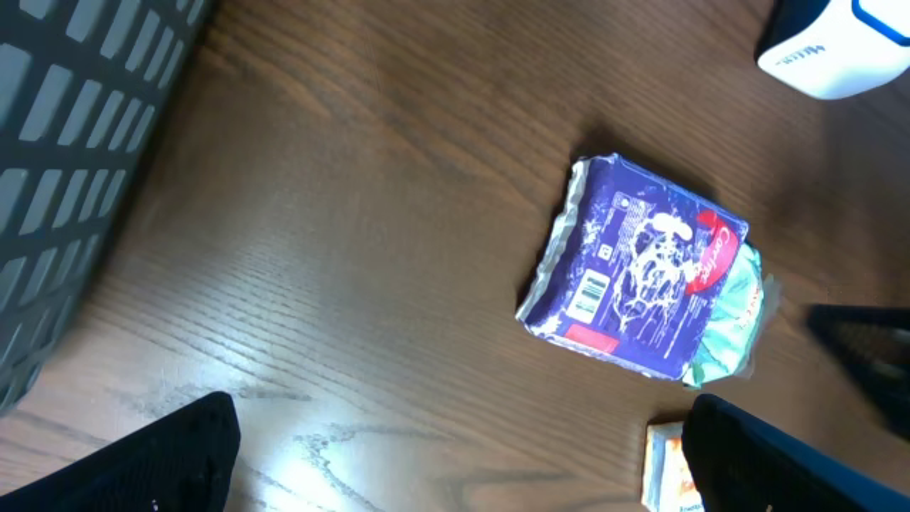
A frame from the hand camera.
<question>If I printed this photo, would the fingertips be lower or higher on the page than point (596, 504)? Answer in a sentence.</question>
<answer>In the photo, the fingertips appear higher than point (596, 504).</answer>
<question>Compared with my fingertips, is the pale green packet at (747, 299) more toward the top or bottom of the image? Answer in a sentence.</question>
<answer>The pale green packet at (747, 299) is nearer the top of the image than the fingertips.</answer>
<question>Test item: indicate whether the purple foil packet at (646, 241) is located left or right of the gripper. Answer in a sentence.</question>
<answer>The lateral correction needed for the purple foil packet at (646, 241) is to the right.</answer>
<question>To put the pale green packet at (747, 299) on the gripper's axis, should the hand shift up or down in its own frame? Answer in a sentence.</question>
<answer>To aim directly at the pale green packet at (747, 299), the end effector must shift, in its own frame, down.</answer>
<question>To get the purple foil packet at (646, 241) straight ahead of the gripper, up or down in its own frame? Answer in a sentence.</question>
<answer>For pointing at the purple foil packet at (646, 241), the required vertical shift in gripper coordinates is down.</answer>
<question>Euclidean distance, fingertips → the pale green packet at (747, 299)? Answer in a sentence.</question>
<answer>Measured at the fingertips, my distance to the pale green packet at (747, 299) is 34 centimetres.</answer>
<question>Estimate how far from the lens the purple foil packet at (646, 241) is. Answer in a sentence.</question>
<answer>The purple foil packet at (646, 241) has a depth from the camera of 30 centimetres.</answer>
